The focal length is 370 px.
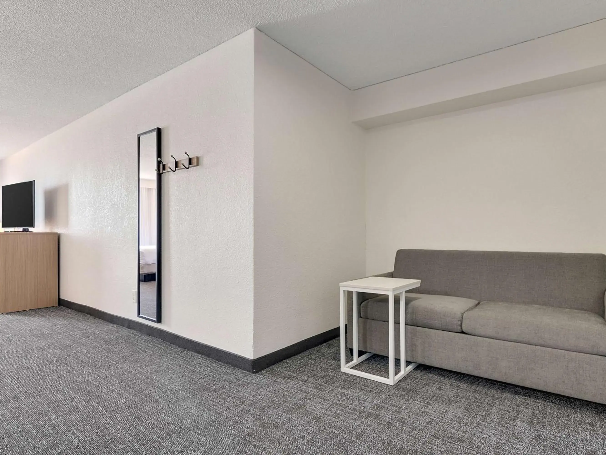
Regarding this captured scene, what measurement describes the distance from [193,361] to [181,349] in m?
0.34

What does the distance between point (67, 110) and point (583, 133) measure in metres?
5.08

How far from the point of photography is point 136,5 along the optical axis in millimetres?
2287

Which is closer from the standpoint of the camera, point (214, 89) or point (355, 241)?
point (214, 89)

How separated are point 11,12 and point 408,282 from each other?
10.3 ft

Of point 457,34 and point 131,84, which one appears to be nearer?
point 457,34

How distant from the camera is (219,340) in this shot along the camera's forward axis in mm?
2789

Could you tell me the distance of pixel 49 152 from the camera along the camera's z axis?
204 inches

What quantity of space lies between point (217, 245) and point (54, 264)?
346 cm

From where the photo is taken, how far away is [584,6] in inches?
93.1

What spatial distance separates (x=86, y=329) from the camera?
369 centimetres

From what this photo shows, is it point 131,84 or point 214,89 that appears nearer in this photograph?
point 214,89

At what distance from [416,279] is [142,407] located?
84.7 inches

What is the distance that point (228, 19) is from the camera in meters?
2.47

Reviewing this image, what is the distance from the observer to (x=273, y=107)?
277 cm

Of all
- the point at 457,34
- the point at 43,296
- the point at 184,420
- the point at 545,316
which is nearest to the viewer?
the point at 184,420

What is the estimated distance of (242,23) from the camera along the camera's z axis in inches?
99.3

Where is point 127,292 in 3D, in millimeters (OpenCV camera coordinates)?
(-1753, 647, 3671)

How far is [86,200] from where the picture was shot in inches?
172

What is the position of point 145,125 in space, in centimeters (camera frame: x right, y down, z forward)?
(-150, -97, 349)

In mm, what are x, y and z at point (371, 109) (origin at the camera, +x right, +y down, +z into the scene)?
(655, -1127, 3555)

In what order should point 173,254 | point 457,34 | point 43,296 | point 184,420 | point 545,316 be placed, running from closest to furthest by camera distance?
1. point 184,420
2. point 545,316
3. point 457,34
4. point 173,254
5. point 43,296

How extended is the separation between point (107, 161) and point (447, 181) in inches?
138
